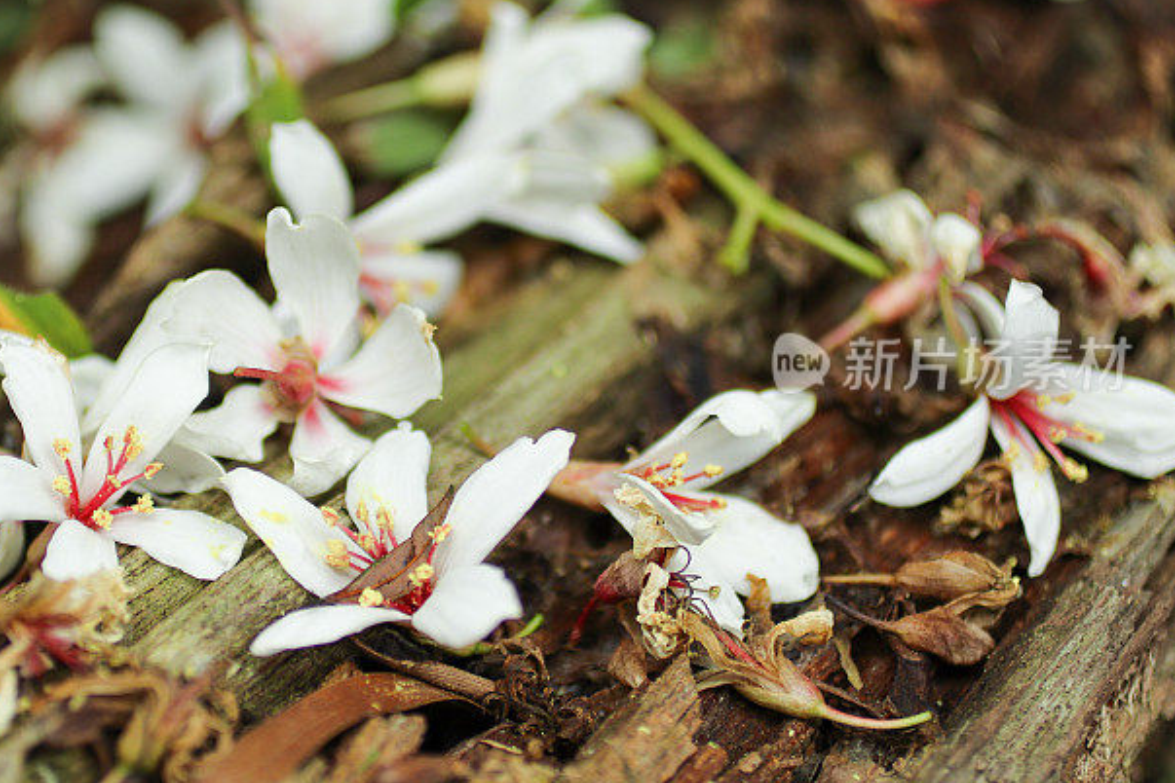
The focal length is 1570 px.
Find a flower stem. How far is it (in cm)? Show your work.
Pixel: (745, 191)
Endpoints: (620, 96), (883, 277)
Apparent size = √((883 − 620)² + (277 − 96)²) = 319 px
True size ≈ 5.7 cm
Depth = focal length × true size / apparent size = 1570 × 5.7 / 319 = 28.1 cm
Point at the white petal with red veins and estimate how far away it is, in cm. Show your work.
Pixel: (1031, 495)
Endpoints: (1002, 421), (1045, 567)
Apparent size = √((1045 − 1002)² + (567 − 421)²) = 152 px
True size ≈ 2.2 cm
Depth = focal length × true size / apparent size = 1570 × 2.2 / 152 = 22.7 cm
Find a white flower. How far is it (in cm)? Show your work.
Pixel: (400, 542)
Endpoints: (287, 569), (564, 464)
Apparent size = √((564 − 287)² + (569 − 464)²) = 296 px
True size ≈ 3.9 cm
Depth = focal length × true size / apparent size = 1570 × 3.9 / 296 = 20.7 cm
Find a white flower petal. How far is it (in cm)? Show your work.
Pixel: (729, 431)
Endpoints: (630, 468), (813, 400)
Apparent size = √((813 − 630)² + (468 − 400)²) = 195 px
True size ≈ 2.8 cm
Depth = focal length × true size / apparent size = 1570 × 2.8 / 195 = 22.5 cm
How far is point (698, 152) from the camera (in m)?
0.289
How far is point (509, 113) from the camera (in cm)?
26.6
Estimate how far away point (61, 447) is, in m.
0.206
